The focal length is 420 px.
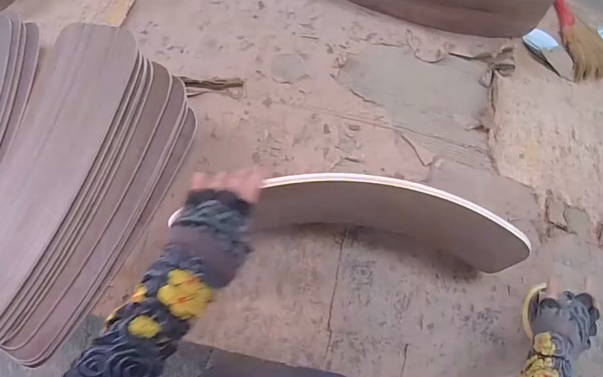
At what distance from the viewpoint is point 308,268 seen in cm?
68.7

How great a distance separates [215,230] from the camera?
47.3 cm

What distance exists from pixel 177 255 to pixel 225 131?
1.147 ft

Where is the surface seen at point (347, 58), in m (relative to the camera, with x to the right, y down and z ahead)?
(0.097, -0.268, 0.828)

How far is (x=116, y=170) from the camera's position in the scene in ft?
2.068

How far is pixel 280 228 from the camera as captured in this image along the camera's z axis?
27.68 inches

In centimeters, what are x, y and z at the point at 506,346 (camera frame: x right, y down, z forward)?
(37.5, 25.9, 65.1)

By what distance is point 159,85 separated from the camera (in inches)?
25.33

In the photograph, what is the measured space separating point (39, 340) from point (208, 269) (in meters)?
0.319

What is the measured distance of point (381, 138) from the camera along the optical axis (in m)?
0.780

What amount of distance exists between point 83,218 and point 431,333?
59.7cm

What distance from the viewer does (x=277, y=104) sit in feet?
2.568

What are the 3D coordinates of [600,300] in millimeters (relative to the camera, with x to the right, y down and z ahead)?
(646, 190, 708)

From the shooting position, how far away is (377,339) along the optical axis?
648 mm

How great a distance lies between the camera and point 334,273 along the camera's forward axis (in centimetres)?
68.4
